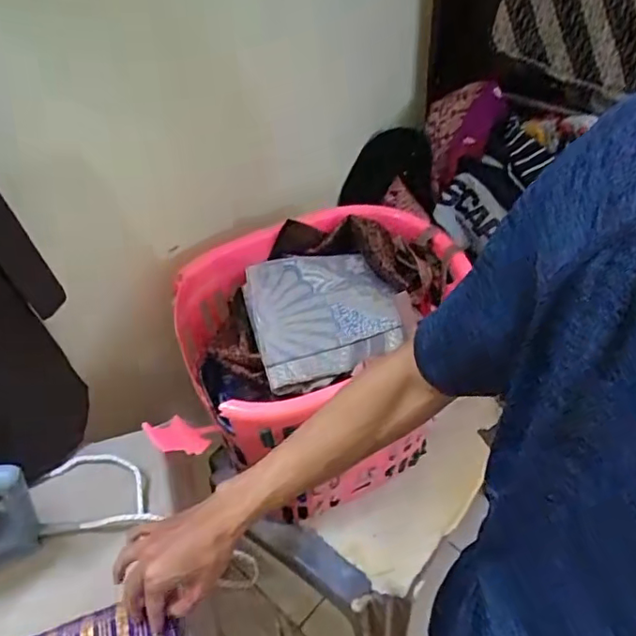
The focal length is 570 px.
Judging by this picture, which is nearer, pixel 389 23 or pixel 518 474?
pixel 518 474

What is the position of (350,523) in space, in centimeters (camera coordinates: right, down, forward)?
(5.8, 37.1, 102.2)

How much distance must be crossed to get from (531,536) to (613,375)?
0.167 m

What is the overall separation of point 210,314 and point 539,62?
789 millimetres

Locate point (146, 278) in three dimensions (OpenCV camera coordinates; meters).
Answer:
(-0.284, -0.066, 0.940)

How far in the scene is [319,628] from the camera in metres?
1.341

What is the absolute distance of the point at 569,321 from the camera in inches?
11.61

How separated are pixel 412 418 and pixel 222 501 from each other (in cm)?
19.9

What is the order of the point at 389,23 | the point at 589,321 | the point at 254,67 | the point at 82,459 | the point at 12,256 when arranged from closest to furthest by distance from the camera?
the point at 589,321 < the point at 12,256 < the point at 82,459 < the point at 254,67 < the point at 389,23

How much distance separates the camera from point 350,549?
100.3cm

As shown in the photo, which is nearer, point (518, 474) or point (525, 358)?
point (525, 358)

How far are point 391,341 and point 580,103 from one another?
2.217ft

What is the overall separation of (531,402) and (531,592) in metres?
0.144

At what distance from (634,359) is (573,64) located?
3.198ft

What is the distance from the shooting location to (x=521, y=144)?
3.479 feet

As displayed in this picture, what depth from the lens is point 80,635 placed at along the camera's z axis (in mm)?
575

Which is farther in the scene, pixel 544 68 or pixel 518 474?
pixel 544 68

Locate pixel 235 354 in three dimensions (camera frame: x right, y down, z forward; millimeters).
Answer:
(-121, 53, 833)

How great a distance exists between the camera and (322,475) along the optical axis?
0.525 meters

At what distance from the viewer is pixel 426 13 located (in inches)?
44.40

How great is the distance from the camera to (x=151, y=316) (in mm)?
995

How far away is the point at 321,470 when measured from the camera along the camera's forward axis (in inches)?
20.42

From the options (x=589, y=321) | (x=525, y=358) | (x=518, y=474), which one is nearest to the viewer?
(x=589, y=321)
